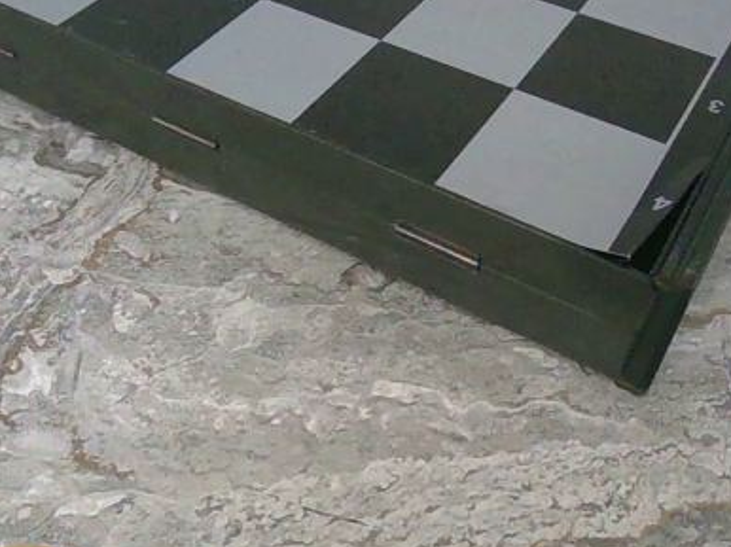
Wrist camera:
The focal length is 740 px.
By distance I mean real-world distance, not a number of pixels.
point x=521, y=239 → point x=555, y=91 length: 4.8cm
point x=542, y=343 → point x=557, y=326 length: 0.9cm
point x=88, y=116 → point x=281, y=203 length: 7.5cm
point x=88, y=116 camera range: 23.6cm
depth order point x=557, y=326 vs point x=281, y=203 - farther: point x=281, y=203
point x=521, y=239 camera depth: 16.0cm
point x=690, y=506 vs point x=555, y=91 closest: point x=690, y=506
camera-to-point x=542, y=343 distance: 18.1cm
